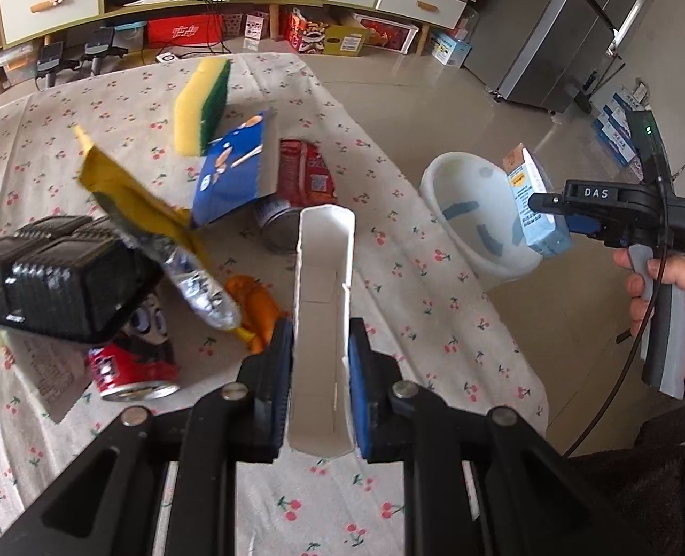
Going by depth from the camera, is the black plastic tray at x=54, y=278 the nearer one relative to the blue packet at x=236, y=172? Yes.
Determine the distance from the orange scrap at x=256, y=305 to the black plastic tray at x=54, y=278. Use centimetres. 12.4 centimetres.
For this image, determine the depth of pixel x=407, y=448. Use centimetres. 6.6 centimetres.
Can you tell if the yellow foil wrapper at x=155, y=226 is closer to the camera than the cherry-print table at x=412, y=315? Yes.
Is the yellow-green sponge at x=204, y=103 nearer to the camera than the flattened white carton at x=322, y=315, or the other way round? The flattened white carton.
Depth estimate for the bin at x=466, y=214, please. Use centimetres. 49.8 centimetres.
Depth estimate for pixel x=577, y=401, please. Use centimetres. 67.7 centimetres.
